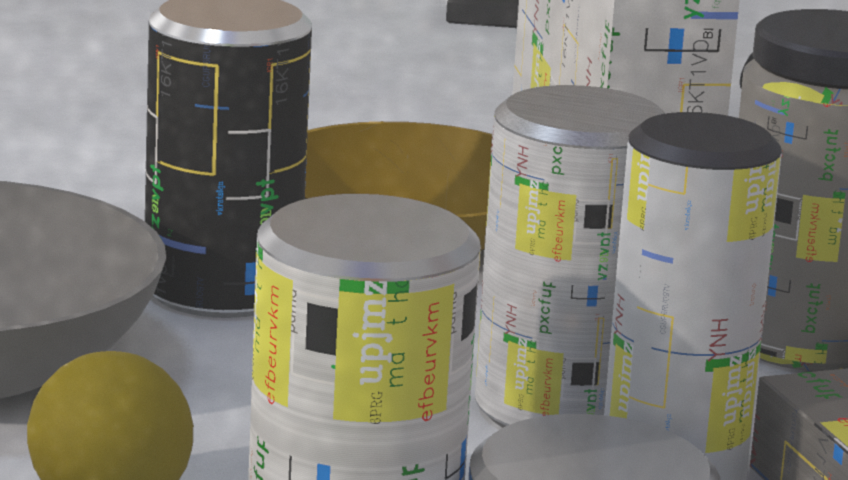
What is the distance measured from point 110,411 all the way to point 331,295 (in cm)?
9.1

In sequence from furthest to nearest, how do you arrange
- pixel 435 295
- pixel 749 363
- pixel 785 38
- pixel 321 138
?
1. pixel 321 138
2. pixel 785 38
3. pixel 749 363
4. pixel 435 295

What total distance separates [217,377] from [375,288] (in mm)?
199

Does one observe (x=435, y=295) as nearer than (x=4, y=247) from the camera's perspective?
Yes

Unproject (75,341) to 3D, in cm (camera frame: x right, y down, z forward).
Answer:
(-12.6, 3.7, 95.8)

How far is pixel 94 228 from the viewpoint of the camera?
106.7 centimetres

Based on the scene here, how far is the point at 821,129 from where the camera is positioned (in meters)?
1.026

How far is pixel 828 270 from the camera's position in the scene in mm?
1045

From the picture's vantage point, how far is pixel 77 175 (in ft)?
4.073

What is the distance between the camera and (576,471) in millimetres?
881

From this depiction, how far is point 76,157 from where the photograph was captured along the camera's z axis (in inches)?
49.84

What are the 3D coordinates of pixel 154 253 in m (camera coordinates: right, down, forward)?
(-0.105, 0.005, 1.025)

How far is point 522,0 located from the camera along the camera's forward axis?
51.18 inches

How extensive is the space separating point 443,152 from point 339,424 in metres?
0.387

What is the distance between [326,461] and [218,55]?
234 mm

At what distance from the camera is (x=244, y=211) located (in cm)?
106.6

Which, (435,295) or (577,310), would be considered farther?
(577,310)

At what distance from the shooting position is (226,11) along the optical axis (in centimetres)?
107.0

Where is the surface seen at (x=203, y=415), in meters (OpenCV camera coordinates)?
(-0.083, 0.066, 0.992)

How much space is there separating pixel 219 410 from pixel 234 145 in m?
0.117

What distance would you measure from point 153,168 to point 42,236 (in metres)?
0.053

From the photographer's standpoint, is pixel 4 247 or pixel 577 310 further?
pixel 4 247

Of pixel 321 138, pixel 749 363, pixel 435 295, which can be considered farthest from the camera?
pixel 321 138
